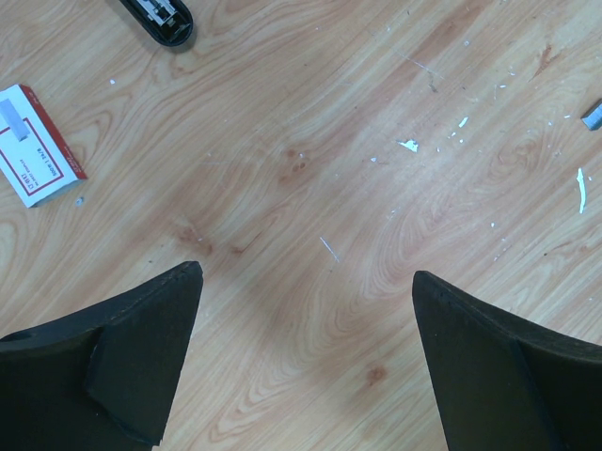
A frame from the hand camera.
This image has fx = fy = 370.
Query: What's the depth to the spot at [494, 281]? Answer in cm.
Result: 28 cm.
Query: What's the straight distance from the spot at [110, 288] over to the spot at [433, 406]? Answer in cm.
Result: 26 cm.
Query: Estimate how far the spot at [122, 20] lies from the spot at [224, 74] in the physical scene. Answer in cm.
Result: 7 cm.
